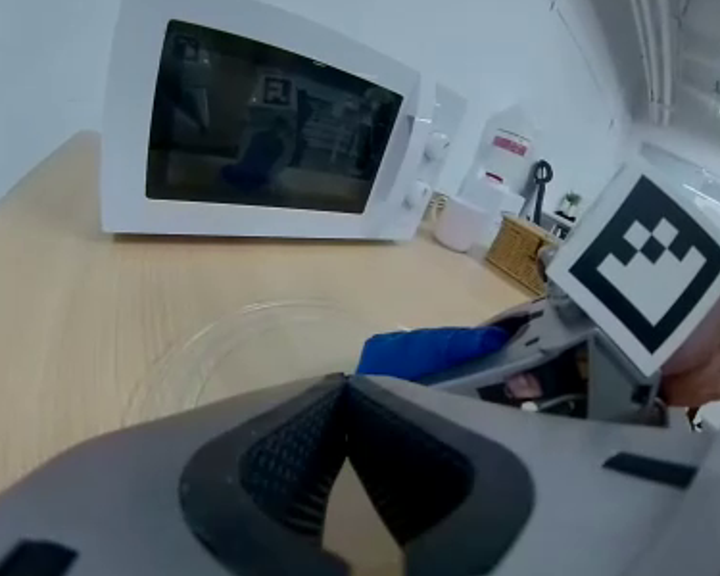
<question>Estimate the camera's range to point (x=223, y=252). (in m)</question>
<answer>0.302</answer>
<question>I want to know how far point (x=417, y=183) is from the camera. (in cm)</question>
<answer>39.6</answer>
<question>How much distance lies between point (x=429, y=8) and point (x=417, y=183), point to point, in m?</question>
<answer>1.077</answer>
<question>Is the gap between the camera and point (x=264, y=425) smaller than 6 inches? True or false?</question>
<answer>True.</answer>
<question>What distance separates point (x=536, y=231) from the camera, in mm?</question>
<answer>513</answer>
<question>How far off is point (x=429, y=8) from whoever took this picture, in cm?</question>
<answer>82.6</answer>
